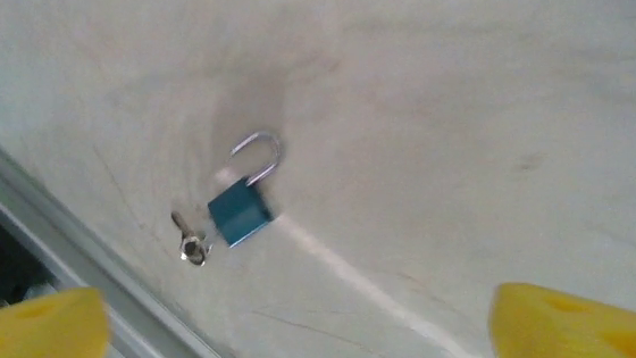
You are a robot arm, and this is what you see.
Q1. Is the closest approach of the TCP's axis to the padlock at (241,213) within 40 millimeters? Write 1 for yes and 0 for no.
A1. 0

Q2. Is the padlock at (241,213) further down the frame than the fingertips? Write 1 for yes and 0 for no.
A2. 0.

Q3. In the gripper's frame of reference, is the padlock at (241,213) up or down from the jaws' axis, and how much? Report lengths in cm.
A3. Move 5.1 centimeters down.

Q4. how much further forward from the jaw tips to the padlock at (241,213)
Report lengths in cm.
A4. Around 10.7 centimeters to go.

